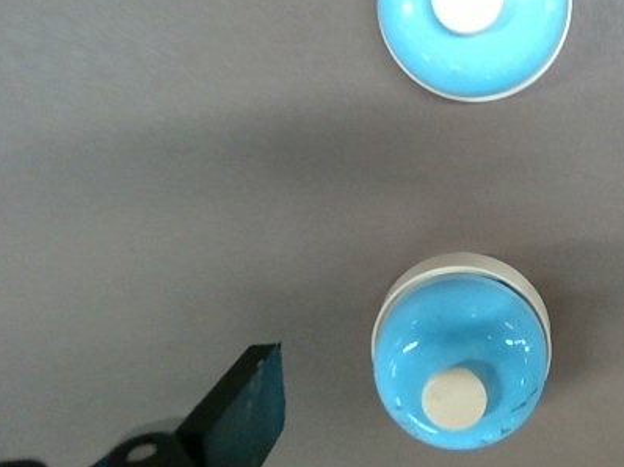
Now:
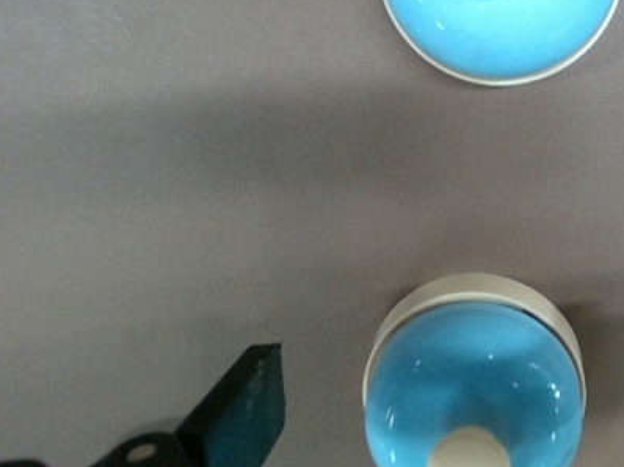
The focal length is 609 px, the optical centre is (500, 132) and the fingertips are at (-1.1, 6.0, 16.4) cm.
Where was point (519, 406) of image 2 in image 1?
[496, 356]
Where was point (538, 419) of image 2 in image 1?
[511, 366]
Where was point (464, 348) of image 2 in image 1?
[451, 311]
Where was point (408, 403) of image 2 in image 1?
[407, 355]
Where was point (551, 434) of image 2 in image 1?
[521, 379]
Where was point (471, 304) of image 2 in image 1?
[457, 276]
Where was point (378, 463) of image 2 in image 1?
[384, 401]
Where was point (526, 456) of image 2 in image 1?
[499, 392]
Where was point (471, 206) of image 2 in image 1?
[457, 197]
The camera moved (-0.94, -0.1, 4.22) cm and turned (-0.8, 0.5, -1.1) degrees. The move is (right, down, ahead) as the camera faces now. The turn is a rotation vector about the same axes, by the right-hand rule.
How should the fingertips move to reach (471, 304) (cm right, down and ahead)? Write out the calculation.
Same point in image 1: (457, 276)
Lens distortion: small
Without the rotation = (457, 276) rotated by (0.8, -0.5, 1.1) degrees = (449, 266)
Disparity in y = 266 - 304 = -38 px
Pixels from centre = 266 - 132 = 134 px
Depth = (focal length * move down - pixels from centre * move ahead) / disparity = (609 * (-0.1) - 134 * 4.22) / (-38) = (-60.9 - 565.48) / (-38) = -626.38 / (-38) = 16.5 cm
Right of the camera = (x - centre x) * depth / focal length = (471 - 500) * 16.5 / 609 = -0.8 cm
Down from the camera = (y - centre y) * depth / focal length = (304 - 132) * 16.5 / 609 = 4.7 cm
From the fingertips = (right, down, depth) - fingertips = (-0.8, 4.7, 16.5) - (-1.1, 6.0, 16.4) = (0.3, -1.3, 0.1) cm
Between the fingers? maybe
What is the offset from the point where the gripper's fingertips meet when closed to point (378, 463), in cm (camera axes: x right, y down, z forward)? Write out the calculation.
Same point in image 1: (384, 401)
Lens distortion: small
Without the rotation = (384, 401) rotated by (0.8, -0.5, 1.1) degrees = (374, 389)
Disparity in y = 389 - 463 = -74 px
Pixels from centre = 389 - 132 = 257 px
Depth = (focal length * move down - pixels from centre * move ahead) / disparity = (609 * (-0.1) - 257 * 4.22) / (-74) = (-60.9 - 1084.54) / (-74) = -1145.44 / (-74) = 15.5 cm
Right of the camera = (x - centre x) * depth / focal length = (378 - 500) * 15.5 / 609 = -3.1 cm
Down from the camera = (y - centre y) * depth / focal length = (463 - 132) * 15.5 / 609 = 8.4 cm
From the fingertips = (right, down, depth) - fingertips = (-3.1, 8.4, 15.5) - (-1.1, 6.0, 16.4) = (-2.0, 2.4, -0.9) cm
Between the fingers? no
